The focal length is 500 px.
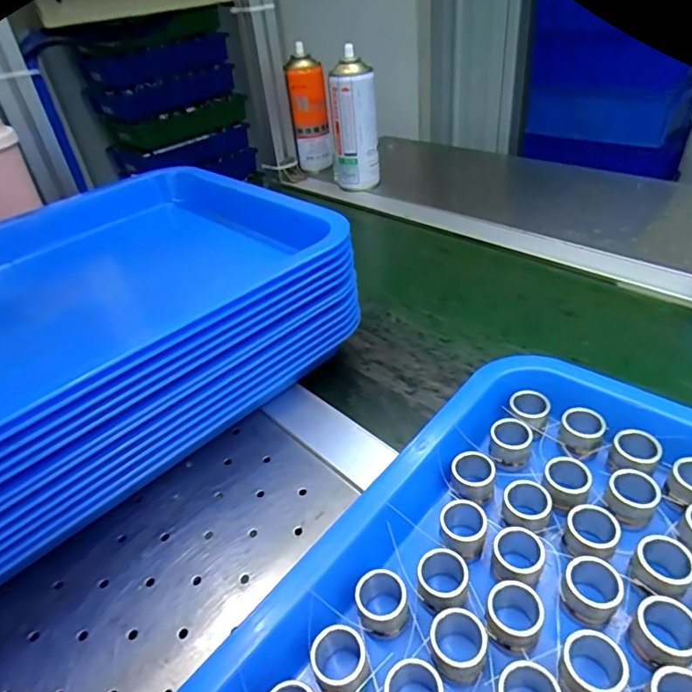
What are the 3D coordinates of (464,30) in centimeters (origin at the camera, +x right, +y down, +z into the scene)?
(41.5, -111.1, 176.1)

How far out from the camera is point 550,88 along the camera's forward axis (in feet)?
5.427

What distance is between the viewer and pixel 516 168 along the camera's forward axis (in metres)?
1.862

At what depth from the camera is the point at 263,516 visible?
313mm

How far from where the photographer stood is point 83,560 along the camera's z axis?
0.302 meters

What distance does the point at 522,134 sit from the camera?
70.02 inches

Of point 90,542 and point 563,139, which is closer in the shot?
point 90,542

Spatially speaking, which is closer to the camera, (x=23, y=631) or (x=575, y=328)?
(x=23, y=631)

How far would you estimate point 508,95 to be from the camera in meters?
1.749

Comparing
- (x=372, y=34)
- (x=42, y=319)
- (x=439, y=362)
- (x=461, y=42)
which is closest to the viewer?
(x=439, y=362)

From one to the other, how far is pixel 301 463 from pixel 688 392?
11.15 inches

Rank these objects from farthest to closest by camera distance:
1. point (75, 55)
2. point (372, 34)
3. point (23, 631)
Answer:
point (372, 34), point (75, 55), point (23, 631)

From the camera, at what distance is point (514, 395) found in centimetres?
33.3

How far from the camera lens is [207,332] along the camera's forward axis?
0.303 meters

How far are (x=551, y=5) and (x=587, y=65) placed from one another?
0.682ft

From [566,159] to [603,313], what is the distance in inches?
61.56

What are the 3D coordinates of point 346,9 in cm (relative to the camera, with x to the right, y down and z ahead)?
(0.1, -102.3, 152.1)

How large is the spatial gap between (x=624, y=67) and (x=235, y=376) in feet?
5.542

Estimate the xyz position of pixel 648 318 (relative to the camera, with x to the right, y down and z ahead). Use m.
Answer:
(0.266, -0.024, 0.441)

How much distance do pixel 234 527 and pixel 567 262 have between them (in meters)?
0.437

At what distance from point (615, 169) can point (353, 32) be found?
3.223 ft

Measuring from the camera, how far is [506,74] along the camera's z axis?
172.0 centimetres

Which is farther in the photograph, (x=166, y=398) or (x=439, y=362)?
(x=439, y=362)
